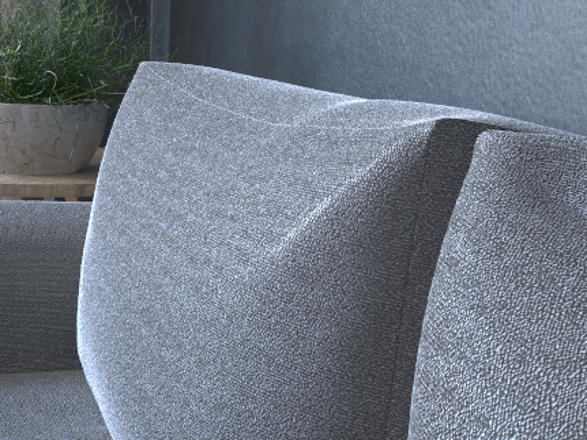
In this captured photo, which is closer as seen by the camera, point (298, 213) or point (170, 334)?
point (298, 213)

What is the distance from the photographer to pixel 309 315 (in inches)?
29.7

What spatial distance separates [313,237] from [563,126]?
17.7 inches

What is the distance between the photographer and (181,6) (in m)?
2.59

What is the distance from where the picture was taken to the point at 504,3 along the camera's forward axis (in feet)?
4.01

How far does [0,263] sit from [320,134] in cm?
75

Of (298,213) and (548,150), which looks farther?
(298,213)

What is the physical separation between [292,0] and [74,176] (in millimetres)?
432

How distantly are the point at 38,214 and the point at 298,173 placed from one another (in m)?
0.82

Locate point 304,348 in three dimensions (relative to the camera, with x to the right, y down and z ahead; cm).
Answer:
(1, 8, 76)

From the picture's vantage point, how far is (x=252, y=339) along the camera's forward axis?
0.80 m

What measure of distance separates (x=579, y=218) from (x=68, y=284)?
1.04 metres

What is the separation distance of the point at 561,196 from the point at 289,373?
0.25m

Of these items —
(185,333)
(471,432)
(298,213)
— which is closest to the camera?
(471,432)

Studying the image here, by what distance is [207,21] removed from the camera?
93.5 inches

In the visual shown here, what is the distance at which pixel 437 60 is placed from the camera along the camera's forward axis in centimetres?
137

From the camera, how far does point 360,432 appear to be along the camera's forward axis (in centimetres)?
74

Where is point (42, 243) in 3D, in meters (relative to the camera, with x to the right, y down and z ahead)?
(-0.31, 0.03, 1.53)

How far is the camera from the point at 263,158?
91 centimetres

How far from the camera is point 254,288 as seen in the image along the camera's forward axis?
31.4 inches

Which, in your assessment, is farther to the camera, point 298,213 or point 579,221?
point 298,213

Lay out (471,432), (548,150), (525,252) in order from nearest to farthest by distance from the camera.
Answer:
(471,432), (525,252), (548,150)

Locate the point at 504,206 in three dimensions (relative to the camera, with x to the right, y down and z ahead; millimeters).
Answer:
(100, -7, 572)
